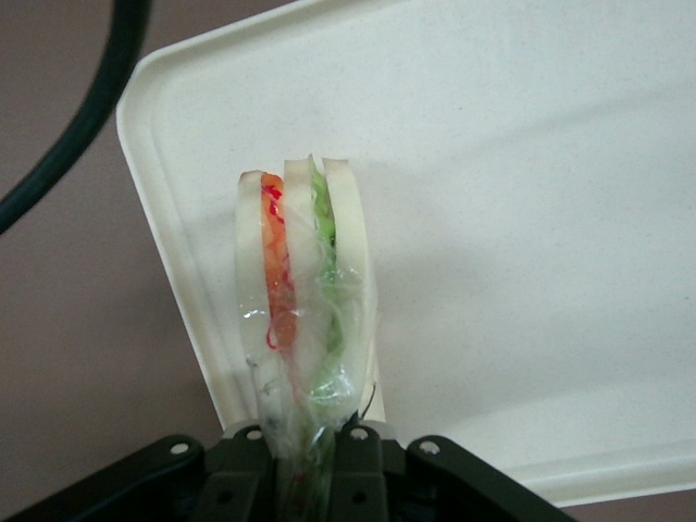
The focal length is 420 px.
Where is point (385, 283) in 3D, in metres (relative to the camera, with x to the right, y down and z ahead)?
(0.017, 0.008, 0.212)

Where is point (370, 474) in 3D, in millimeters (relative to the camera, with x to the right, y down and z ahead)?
(4, 47, 94)

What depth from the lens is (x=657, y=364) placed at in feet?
0.680

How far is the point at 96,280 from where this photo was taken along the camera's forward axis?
9.02 inches

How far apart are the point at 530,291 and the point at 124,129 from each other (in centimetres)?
21.1

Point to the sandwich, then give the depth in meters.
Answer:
(305, 317), 0.124 meters

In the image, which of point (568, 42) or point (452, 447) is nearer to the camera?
point (452, 447)

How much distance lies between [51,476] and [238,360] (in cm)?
15.2

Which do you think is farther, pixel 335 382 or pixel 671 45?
pixel 671 45

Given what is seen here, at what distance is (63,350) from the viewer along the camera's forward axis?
0.241m

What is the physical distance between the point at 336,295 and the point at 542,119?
13.3cm

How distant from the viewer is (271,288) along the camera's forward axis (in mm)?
127

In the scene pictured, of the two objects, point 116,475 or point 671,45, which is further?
point 671,45

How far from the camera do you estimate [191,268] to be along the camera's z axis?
0.719 ft

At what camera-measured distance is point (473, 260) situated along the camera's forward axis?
205mm

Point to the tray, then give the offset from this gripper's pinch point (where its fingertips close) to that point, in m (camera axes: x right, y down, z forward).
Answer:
(522, 218), offset (0.093, -0.075, 0.035)

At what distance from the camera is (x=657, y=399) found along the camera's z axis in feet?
0.692

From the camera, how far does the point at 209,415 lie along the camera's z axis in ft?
0.787
